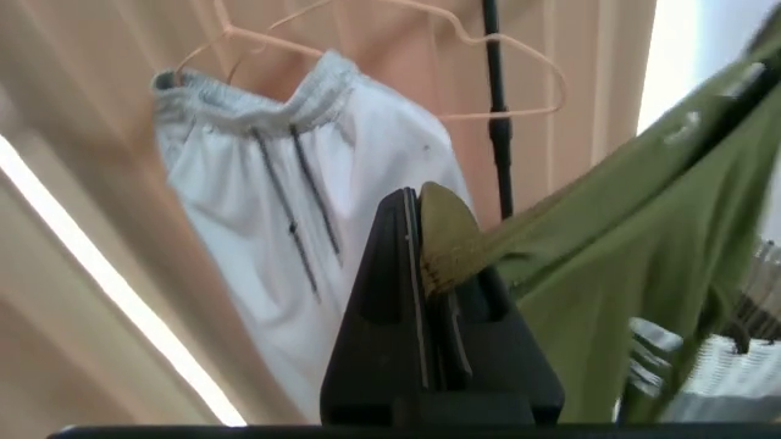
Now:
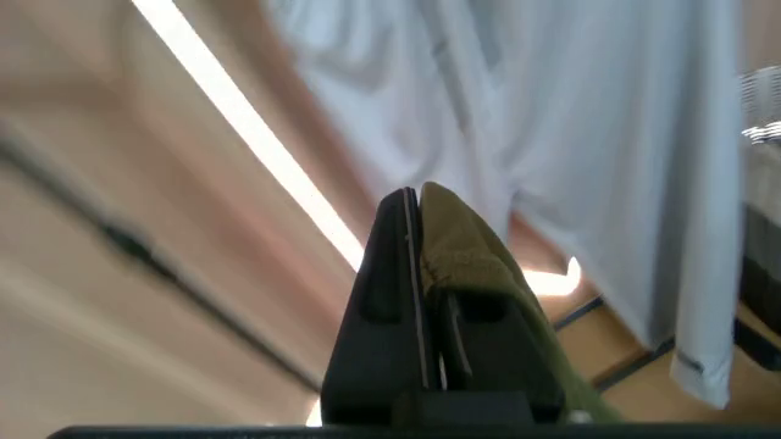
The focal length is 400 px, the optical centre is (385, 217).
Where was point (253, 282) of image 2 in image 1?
hidden
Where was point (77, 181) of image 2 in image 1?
out of view
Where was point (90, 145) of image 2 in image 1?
out of view
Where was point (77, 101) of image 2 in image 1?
out of view
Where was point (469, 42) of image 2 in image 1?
[322, 225]
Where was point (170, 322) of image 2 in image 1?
out of view
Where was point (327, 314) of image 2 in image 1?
out of view
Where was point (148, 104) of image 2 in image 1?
out of view
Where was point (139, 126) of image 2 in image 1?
out of view
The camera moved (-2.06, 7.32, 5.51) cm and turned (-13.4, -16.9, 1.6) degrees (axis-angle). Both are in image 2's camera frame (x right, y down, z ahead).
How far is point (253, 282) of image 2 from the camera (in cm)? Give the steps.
Same point in image 1: hidden, so can't triangulate
Estimated depth ≈ 73.7 cm
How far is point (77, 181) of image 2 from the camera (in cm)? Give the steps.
Same point in image 1: out of view, so can't triangulate
Estimated depth ≈ 51.1 cm
